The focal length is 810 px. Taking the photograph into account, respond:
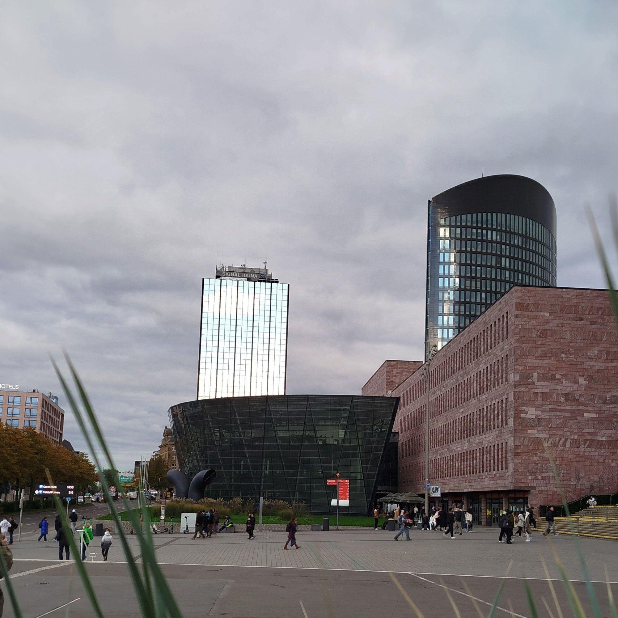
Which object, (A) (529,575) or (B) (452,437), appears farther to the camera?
(B) (452,437)

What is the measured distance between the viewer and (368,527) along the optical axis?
63.3m

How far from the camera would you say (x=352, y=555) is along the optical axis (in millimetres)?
31562

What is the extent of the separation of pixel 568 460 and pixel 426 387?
11.3m

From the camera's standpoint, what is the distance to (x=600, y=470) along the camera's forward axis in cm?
5581

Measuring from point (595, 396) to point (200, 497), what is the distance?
111 feet

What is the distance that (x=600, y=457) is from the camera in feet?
184

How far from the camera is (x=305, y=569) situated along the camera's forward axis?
25891mm

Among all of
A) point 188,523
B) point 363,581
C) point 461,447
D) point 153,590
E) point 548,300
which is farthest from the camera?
point 461,447

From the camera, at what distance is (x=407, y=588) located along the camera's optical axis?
19.2 meters

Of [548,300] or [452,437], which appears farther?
[452,437]

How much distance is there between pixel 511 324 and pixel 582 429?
29.2 ft

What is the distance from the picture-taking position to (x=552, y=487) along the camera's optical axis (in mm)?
57000

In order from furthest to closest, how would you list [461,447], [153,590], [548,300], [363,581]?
[461,447] > [548,300] > [363,581] > [153,590]

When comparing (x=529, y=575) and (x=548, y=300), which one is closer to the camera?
(x=529, y=575)

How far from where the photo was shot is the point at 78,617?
5.79ft

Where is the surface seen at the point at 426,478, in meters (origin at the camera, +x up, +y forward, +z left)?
(-12.51, 59.81, -8.72)

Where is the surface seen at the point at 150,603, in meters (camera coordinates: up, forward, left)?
(-0.42, 1.15, 0.23)

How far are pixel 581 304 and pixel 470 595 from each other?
5826 cm

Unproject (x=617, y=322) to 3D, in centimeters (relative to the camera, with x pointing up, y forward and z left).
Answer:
(-2, 117, -45)

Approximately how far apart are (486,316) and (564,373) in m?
11.1

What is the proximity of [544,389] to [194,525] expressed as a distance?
2617cm

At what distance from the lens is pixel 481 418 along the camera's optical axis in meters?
67.5
